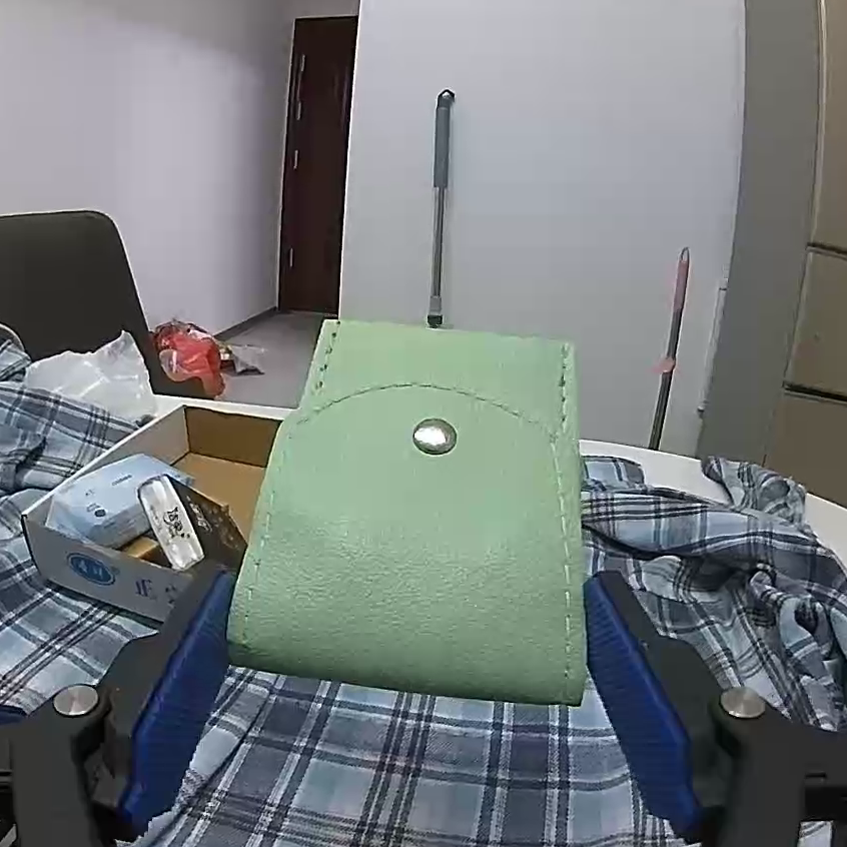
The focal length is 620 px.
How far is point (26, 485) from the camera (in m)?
0.364
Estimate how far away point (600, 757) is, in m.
0.223
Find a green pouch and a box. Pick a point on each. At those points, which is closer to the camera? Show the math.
Green pouch: pixel (395, 565), depth ~ 12.1 cm
Box: pixel (223, 448), depth ~ 45.0 cm
Compare the depths: 12.1 < 45.0
Closer: green pouch
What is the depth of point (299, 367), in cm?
327.5
